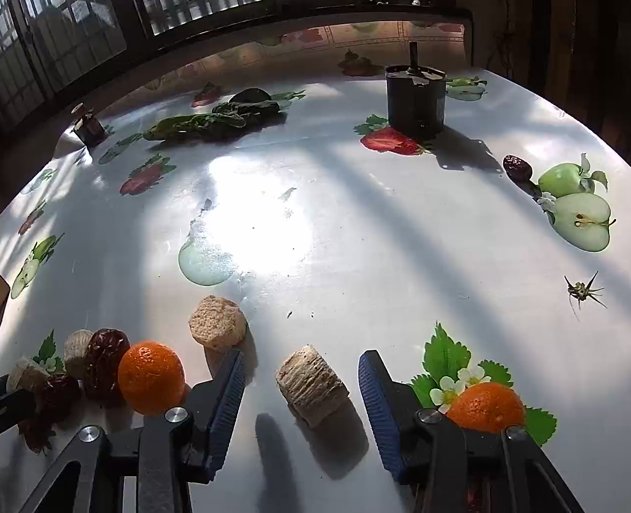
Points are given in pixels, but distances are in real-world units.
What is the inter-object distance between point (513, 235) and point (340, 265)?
0.385 ft

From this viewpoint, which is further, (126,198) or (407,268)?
(126,198)

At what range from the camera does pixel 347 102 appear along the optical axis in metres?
0.341

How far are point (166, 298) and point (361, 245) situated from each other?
0.125 metres

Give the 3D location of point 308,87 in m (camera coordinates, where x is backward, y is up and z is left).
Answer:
(-0.408, 0.255, 0.008)

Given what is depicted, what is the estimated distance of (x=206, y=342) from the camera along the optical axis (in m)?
0.131

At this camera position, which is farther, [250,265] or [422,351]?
[250,265]

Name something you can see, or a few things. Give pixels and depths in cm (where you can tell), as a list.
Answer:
- ridged beige chunk (312, 391): 10.2 cm
- lone date (518, 167): 19.5 cm
- black pot (416, 96): 23.8 cm
- orange (151, 376): 10.9 cm
- small dry stem (582, 290)

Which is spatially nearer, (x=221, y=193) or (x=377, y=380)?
(x=377, y=380)

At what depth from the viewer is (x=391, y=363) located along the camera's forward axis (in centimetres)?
12.8

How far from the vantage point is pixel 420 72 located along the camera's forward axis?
0.247m

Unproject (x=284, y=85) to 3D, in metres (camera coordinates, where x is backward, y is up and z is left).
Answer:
(-0.436, 0.279, 0.047)

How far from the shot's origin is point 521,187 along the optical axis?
0.199m

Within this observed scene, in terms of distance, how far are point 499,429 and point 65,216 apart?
0.450 m

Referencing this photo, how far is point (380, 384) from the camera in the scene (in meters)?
0.094

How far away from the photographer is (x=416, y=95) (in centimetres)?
23.7

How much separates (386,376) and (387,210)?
0.409ft

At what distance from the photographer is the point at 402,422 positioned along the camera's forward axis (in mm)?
72
